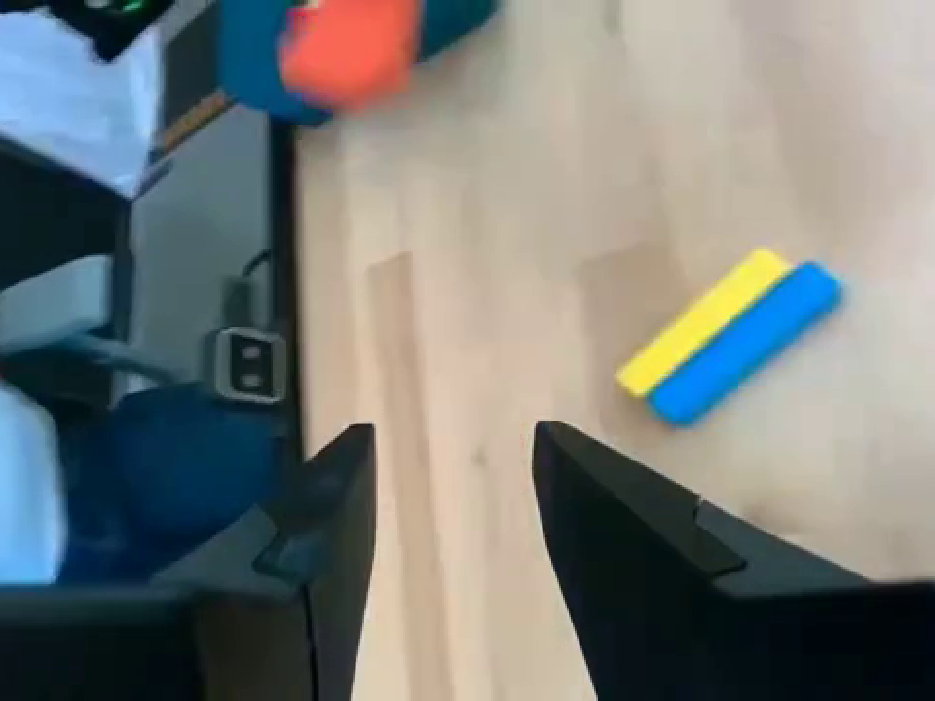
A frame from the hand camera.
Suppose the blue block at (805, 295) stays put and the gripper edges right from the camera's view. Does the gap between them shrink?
yes
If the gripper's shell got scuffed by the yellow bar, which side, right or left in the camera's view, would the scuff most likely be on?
right
